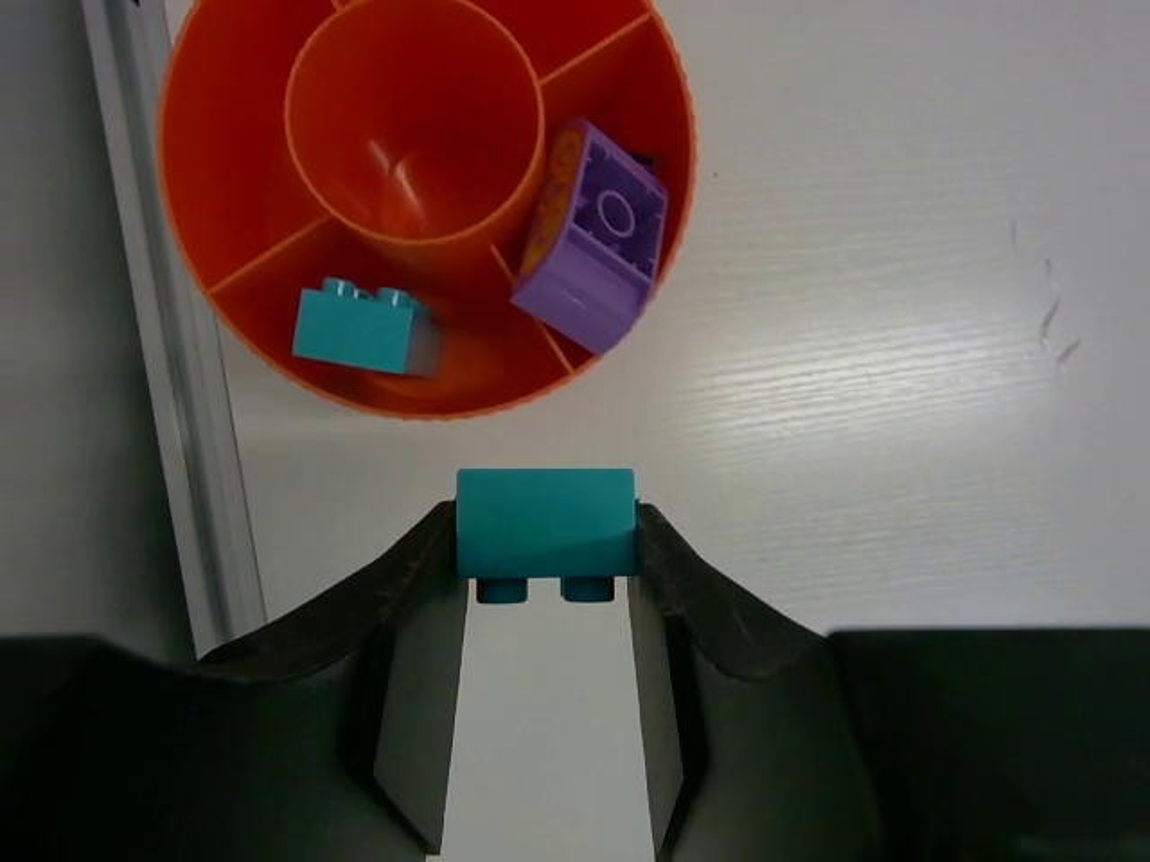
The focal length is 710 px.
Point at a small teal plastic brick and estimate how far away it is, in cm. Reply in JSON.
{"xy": [529, 525], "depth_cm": 12.4}
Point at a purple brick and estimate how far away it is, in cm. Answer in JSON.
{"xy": [588, 273], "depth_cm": 17.6}
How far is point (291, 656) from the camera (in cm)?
7.1
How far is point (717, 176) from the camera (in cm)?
29.2
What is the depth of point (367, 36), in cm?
17.8
